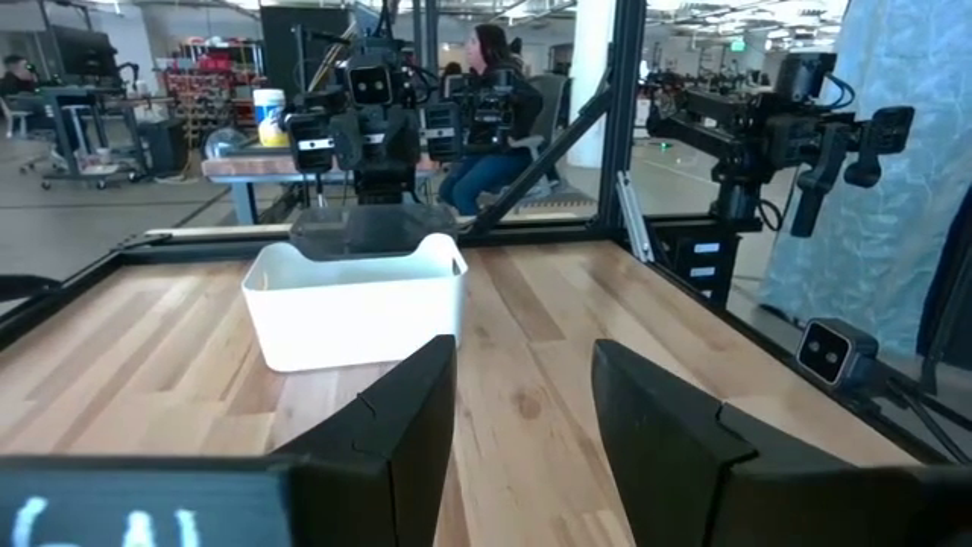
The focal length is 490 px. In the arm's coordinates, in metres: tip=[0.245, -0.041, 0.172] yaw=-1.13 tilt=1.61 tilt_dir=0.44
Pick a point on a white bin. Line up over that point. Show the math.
White bin: pixel (345, 312)
Going straight down, the gripper lands: below the image
Error right in the image ≈ -0.134 m
Error up in the image ≈ 0.299 m
Image right, in the arm's axes = (cos(yaw), sin(yaw)) = (cos(-1.13), sin(-1.13)) = (0.427, -0.904)
Image up, in the arm's axes = (-sin(yaw), cos(yaw)) = (0.904, 0.427)
Move = error right * image right + error up * image up = -0.134 * (0.427, -0.904) + 0.299 * (0.904, 0.427) = (0.213, 0.249) m
Goal = tip + move = (0.245, -0.041) + (0.213, 0.249) = (0.458, 0.208) m
Distance to move = sqrt(0.213^2 + 0.249^2) = 0.328 m
Lined up before moving (within 0.02 m)? 0.328 >= 0.02, so no
